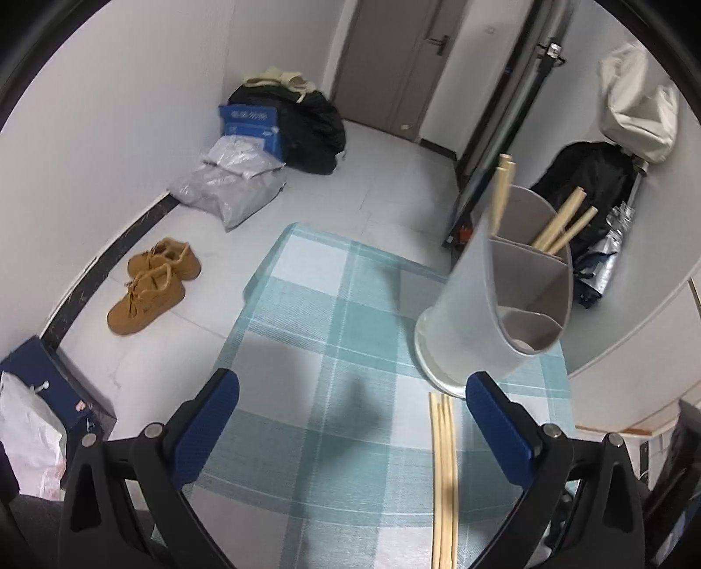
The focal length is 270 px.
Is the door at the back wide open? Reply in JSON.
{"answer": "no"}
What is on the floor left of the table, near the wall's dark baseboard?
a pair of brown shoes
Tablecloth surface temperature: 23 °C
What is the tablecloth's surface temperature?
23 °C
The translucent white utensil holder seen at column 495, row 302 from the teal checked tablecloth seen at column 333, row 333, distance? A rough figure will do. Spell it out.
one hundred fifty-two millimetres
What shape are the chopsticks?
They are long, thin and straight.
